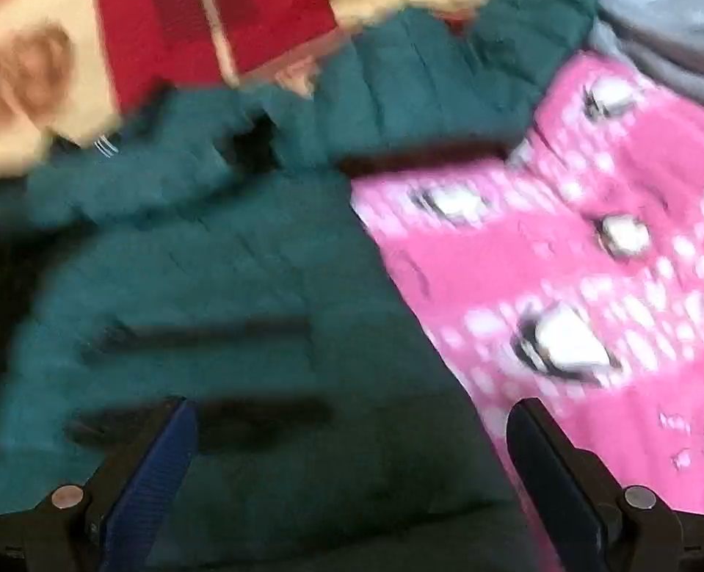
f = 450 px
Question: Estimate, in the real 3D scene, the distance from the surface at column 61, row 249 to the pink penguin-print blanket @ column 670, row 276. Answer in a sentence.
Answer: My estimate is 38.4cm.

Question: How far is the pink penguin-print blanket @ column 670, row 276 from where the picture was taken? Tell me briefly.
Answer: Depth: 21.5cm.

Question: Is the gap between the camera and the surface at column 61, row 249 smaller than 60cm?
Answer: yes

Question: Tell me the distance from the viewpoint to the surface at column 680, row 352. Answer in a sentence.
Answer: I'd say 19.0cm.

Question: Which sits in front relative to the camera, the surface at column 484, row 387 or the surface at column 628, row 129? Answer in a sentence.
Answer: The nearer one is the surface at column 484, row 387.

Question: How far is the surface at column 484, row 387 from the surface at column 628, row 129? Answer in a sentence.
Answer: The distance is about 21.4cm.

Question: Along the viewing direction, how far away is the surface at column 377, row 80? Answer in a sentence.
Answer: The camera is 31.5cm from the surface at column 377, row 80.

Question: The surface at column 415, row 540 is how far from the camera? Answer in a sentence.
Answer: I'd estimate 12.2cm.

